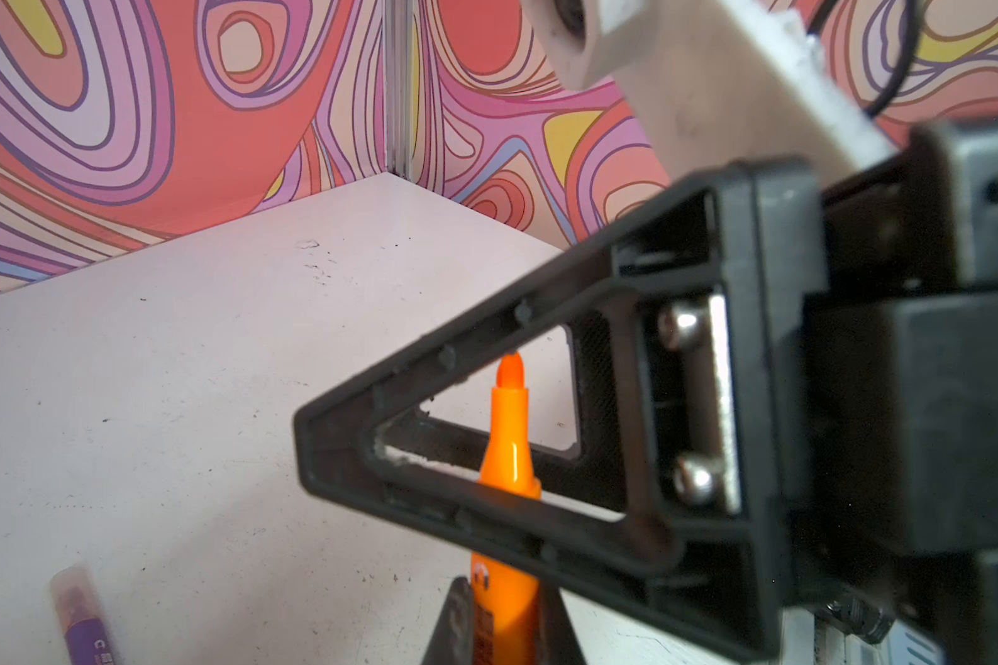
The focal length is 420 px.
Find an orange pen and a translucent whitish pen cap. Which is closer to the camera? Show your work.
Orange pen: at (504, 588), depth ≈ 8.2 cm
Translucent whitish pen cap: at (73, 593), depth ≈ 24.3 cm
Depths: 8.2 < 24.3
Closer: orange pen
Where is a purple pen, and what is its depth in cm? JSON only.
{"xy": [94, 661], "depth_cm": 22.3}
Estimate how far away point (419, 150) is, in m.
0.82
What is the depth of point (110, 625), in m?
0.24
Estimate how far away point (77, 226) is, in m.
0.48
